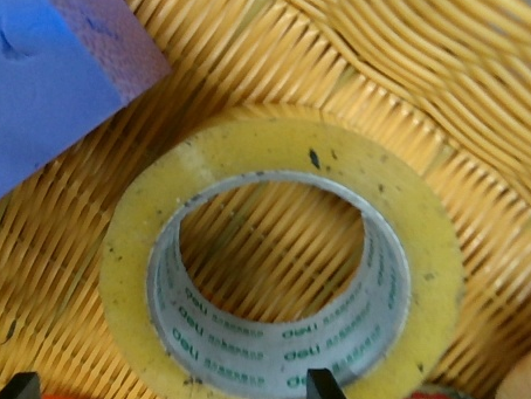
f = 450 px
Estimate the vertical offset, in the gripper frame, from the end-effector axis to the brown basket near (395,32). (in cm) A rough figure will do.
12 centimetres up.
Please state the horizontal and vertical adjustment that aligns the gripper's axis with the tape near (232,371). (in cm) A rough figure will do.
Move the gripper 2 centimetres right and 0 centimetres up.
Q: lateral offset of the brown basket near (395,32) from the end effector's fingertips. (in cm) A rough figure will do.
My estimate is 7 centimetres right.
